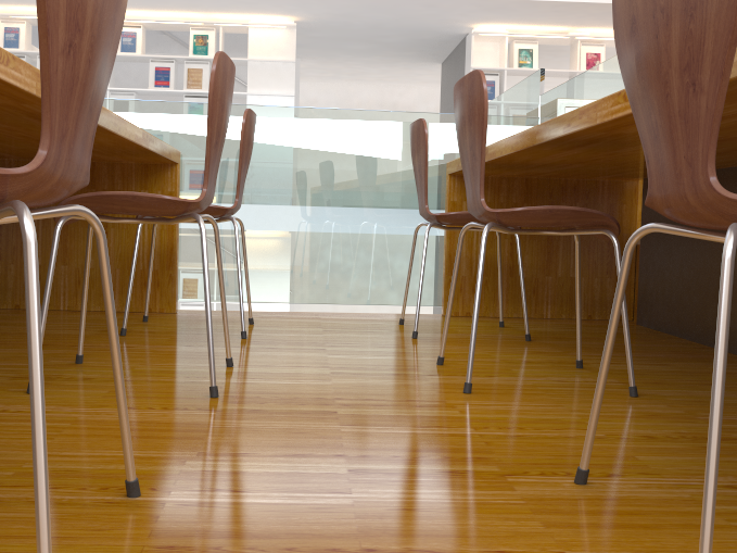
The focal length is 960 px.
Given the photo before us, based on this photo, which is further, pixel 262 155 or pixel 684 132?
pixel 262 155

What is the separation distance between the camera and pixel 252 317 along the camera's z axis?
10.8 ft

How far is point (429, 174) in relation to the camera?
3.83 metres

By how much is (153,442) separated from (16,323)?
178cm

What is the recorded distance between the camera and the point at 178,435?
157 centimetres

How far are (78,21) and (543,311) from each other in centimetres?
310

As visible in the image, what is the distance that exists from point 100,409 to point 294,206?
81.5 inches

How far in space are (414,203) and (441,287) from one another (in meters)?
0.35

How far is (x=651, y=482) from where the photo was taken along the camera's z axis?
1.37 metres

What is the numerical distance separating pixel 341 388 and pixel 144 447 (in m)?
0.66

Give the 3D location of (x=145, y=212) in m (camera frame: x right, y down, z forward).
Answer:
(-0.45, -0.13, 1.95)

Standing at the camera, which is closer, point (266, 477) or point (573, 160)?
point (266, 477)

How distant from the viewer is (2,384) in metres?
1.98

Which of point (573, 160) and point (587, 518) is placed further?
point (573, 160)

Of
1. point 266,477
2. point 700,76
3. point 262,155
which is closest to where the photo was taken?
point 700,76

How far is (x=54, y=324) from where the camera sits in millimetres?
3101

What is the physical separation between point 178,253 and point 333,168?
688 millimetres

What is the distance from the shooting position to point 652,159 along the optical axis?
1195 mm

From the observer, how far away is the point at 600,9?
8682 mm

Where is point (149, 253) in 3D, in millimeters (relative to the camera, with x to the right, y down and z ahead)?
(-815, -85, 3559)

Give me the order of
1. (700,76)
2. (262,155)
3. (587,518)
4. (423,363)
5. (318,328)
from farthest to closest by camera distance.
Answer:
1. (262,155)
2. (318,328)
3. (423,363)
4. (587,518)
5. (700,76)

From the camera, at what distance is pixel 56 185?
97 centimetres

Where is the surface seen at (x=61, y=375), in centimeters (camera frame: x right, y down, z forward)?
(-68, 22, 211)
